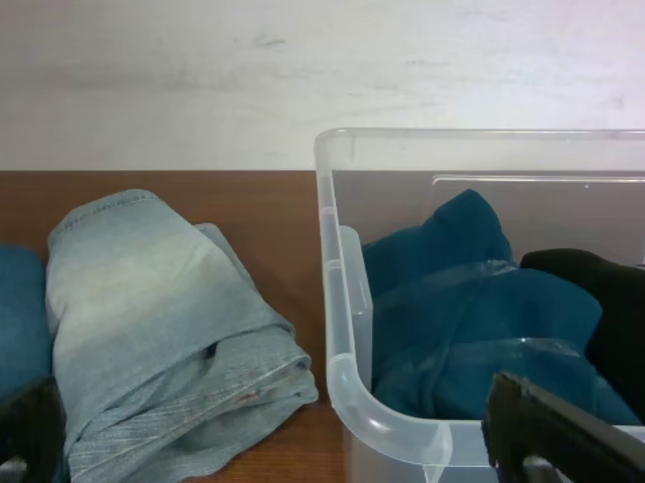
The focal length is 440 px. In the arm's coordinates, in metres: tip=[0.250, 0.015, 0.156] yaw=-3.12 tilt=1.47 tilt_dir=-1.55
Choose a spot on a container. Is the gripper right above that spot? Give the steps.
Container: pixel (597, 192)
Spot straight below the gripper: below the picture
Offset right in the picture ~ 0.262 m
Offset up in the picture ~ 0.262 m
Picture right, in the arm's axes = (cos(yaw), sin(yaw)) = (cos(-3.12), sin(-3.12)) = (-1.000, -0.022)
Picture up, in the arm's axes = (-sin(yaw), cos(yaw)) = (0.022, -1.000)
Move = offset right * picture right + offset up * picture up = 0.262 * (-1.000, -0.022) + 0.262 * (0.022, -1.000) = (-0.256, -0.268) m
Goal = tip + move = (0.250, 0.015) + (-0.256, -0.268) = (-0.006, -0.253) m
Distance to move = sqrt((-0.256)**2 + (-0.268)**2) = 0.371 m
Lined up (within 0.02 m)? 0.371 >= 0.02, so no
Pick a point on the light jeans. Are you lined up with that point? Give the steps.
Light jeans: pixel (183, 362)
Spot straight below the gripper: below the picture
Offset right in the picture ~ -0.057 m
Offset up in the picture ~ 0.119 m
Picture right, in the arm's axes = (cos(yaw), sin(yaw)) = (cos(-3.12), sin(-3.12)) = (-1.000, -0.022)
Picture up, in the arm's axes = (-sin(yaw), cos(yaw)) = (0.022, -1.000)
Move = offset right * picture right + offset up * picture up = -0.057 * (-1.000, -0.022) + 0.119 * (0.022, -1.000) = (0.060, -0.118) m
Goal = tip + move = (0.250, 0.015) + (0.060, -0.118) = (0.310, -0.103) m
Distance to move = sqrt(0.060**2 + (-0.118)**2) = 0.132 m
Lined up (within 0.02 m)? 0.132 >= 0.02, so no
